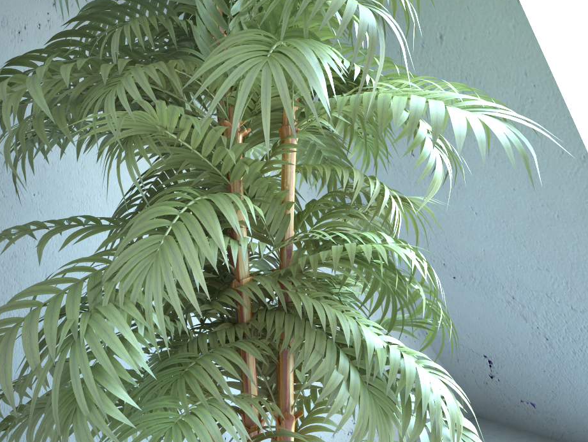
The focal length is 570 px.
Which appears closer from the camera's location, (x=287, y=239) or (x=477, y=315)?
(x=287, y=239)

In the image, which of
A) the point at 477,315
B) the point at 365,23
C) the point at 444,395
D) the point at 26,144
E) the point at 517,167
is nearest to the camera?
the point at 365,23

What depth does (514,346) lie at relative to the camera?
7.51 feet

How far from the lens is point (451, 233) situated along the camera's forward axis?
2.08 metres

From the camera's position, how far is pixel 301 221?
42.6 inches

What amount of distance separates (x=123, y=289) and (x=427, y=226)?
163 cm

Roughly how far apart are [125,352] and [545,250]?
5.13 feet

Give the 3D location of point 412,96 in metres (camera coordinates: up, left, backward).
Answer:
(0.15, -0.14, -0.69)

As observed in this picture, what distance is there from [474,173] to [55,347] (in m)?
1.49

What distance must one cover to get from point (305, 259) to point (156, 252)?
0.26 m

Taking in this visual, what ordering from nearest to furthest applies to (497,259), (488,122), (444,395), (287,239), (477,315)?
1. (488,122)
2. (444,395)
3. (287,239)
4. (497,259)
5. (477,315)

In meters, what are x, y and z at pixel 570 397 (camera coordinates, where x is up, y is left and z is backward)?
(-0.70, -1.10, -2.27)

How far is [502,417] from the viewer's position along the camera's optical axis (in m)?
2.73

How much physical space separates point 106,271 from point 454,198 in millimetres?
1476

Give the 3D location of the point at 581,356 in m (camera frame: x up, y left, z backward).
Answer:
(-0.49, -1.04, -2.06)

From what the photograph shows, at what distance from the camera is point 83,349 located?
2.04ft

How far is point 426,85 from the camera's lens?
1.71 metres

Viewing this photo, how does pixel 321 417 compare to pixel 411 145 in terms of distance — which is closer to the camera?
pixel 411 145

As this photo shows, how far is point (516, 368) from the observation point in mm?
2385

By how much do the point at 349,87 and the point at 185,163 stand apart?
375 millimetres

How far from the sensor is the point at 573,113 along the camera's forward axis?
58.0 inches

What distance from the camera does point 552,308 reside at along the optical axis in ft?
6.54

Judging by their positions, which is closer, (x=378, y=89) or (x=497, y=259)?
(x=378, y=89)
